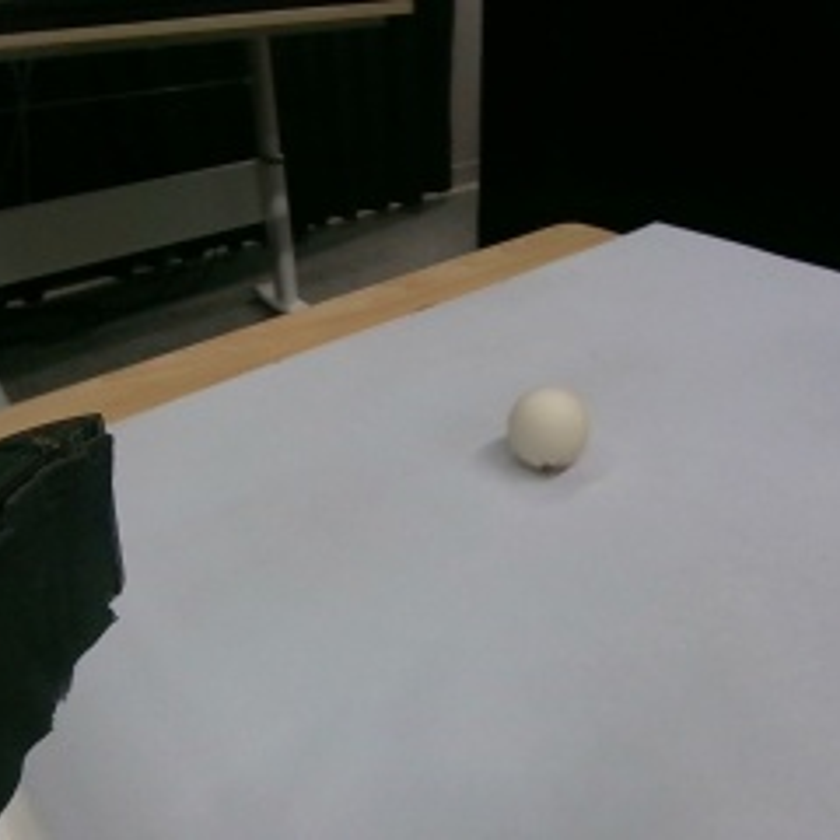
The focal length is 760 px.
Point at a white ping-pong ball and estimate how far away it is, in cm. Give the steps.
Position in the image: (547, 418)
Edge pixels: (547, 390), (547, 470)
Size in pixels = 470 − 390 = 80 px
Physical size ≈ 3.8 cm
Depth = focal length × physical size / size in pixels = 760 × 3.8 / 80 = 36.1 cm
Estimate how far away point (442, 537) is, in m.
0.334
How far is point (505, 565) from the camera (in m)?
0.320
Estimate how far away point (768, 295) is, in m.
0.551
